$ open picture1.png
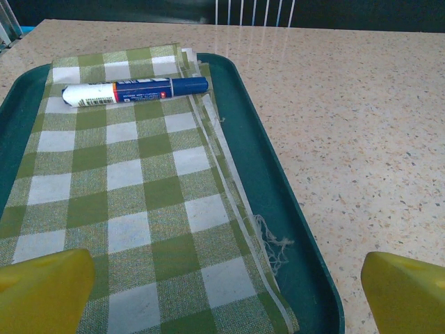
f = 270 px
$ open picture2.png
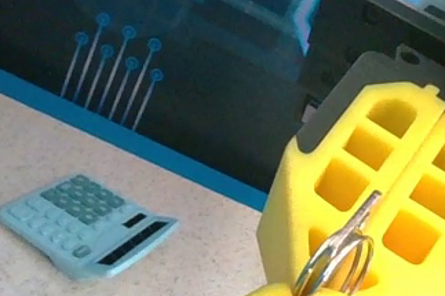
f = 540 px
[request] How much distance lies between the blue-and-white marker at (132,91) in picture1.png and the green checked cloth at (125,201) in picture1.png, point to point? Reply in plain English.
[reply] Between the blue-and-white marker at (132,91) in picture1.png and the green checked cloth at (125,201) in picture1.png, the distance is 11.3 cm.
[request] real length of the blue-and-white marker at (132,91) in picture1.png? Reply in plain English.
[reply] In real life, the blue-and-white marker at (132,91) in picture1.png is about 12.9 cm long.
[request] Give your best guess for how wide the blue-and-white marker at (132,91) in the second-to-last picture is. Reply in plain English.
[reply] The true width of the blue-and-white marker at (132,91) in the second-to-last picture is 1.8 cm.
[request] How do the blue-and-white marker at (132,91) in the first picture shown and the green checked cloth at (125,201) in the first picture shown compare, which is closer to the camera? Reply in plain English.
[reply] Looking at the blue-and-white marker at (132,91) in the first picture shown and the green checked cloth at (125,201) in the first picture shown, the camera sits closer to the green checked cloth.
